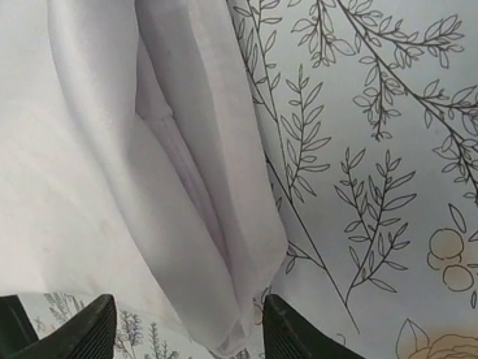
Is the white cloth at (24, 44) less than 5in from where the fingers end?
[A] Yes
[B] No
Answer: A
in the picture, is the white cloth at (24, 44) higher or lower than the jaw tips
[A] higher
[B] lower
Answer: A
